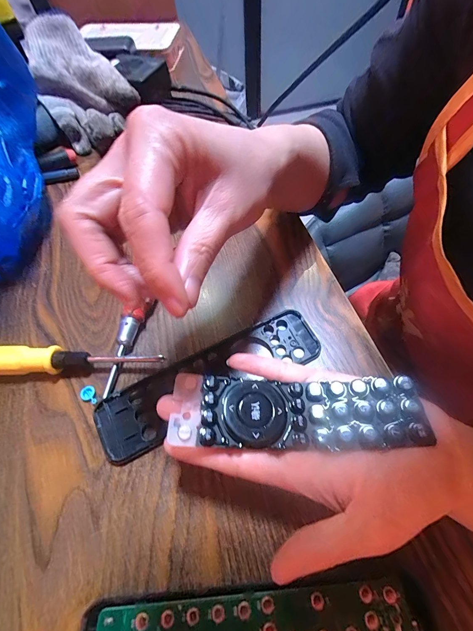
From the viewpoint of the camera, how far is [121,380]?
0.222 meters

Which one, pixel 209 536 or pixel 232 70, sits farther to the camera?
pixel 232 70

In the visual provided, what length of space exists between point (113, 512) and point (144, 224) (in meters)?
0.171

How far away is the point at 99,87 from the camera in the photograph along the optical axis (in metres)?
0.393

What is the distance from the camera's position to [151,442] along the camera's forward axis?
194 mm

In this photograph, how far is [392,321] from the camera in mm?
348

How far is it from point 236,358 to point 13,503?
16.3cm

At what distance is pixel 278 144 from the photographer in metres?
0.165

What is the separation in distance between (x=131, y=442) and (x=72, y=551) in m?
0.062

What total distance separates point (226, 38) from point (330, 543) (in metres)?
1.645

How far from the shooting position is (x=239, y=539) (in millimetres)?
164

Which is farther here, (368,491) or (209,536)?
(209,536)

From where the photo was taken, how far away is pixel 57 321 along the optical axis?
0.828ft

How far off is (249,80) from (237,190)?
174.6cm

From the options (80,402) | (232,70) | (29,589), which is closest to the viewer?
(29,589)

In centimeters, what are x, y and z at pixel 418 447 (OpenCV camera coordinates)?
(9.0, 6.5, 13.9)

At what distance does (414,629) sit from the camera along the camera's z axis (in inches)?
5.14

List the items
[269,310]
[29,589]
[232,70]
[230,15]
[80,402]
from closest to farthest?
[29,589], [80,402], [269,310], [230,15], [232,70]

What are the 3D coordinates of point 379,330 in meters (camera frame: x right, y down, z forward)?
(0.189, 0.021, 0.375)

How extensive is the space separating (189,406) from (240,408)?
0.027 m

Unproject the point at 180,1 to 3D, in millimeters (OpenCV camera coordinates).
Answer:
(-159, -899, 869)

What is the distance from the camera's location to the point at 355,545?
124mm
